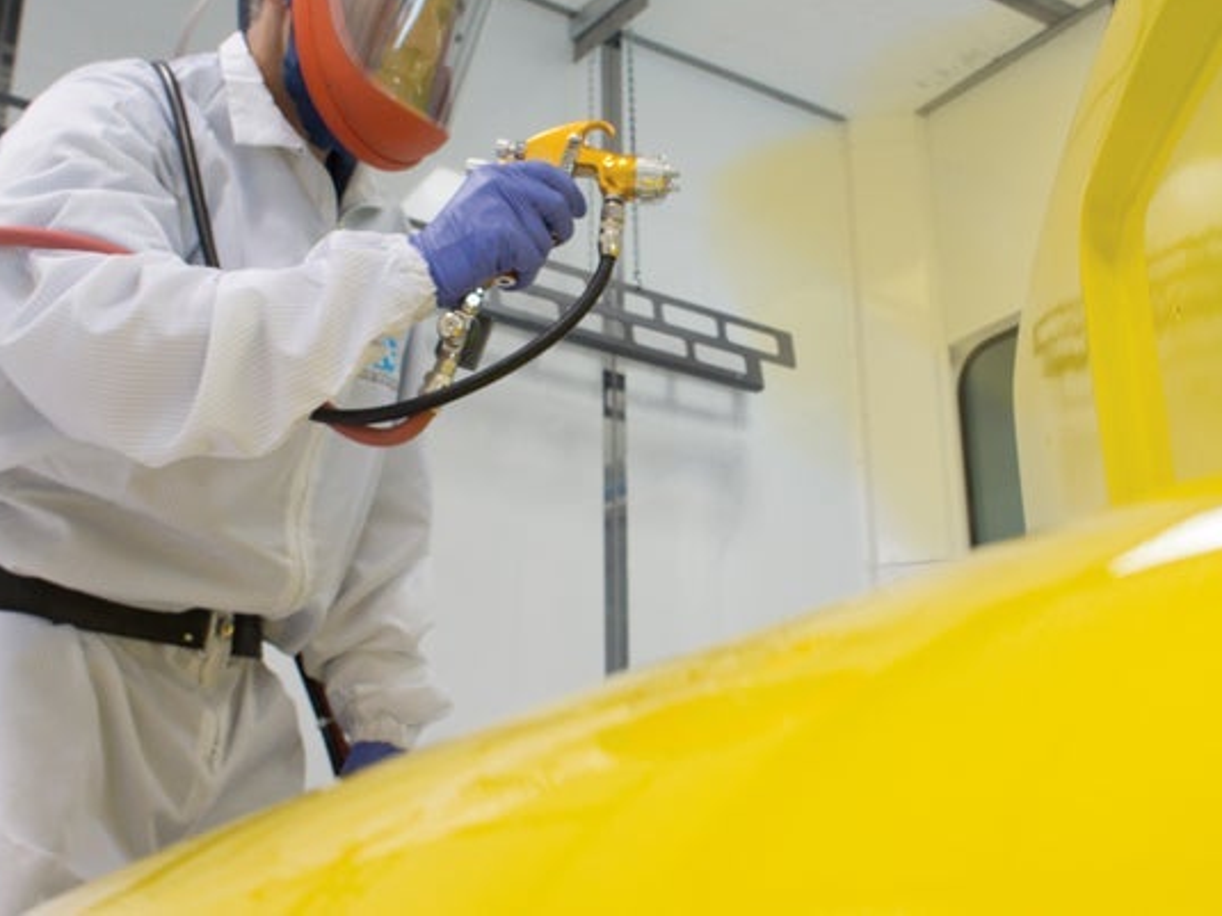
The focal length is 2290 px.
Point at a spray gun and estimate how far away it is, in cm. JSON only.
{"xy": [608, 236], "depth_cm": 185.2}
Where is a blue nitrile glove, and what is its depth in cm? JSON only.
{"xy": [499, 227], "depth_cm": 170.3}
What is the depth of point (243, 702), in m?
1.78
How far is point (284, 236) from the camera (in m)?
1.84
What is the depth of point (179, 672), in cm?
173.0
